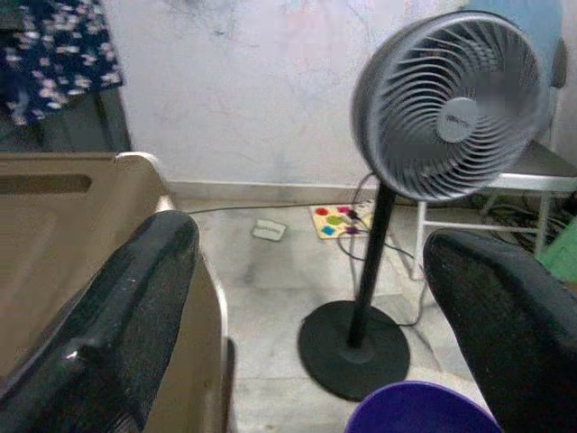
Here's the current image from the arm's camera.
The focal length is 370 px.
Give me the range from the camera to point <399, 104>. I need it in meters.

0.482

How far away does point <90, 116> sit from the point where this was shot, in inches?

41.5

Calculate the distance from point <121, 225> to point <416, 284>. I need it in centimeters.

106.4

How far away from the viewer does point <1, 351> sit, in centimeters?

16.9

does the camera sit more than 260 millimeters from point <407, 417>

yes

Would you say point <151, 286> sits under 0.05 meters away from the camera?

no

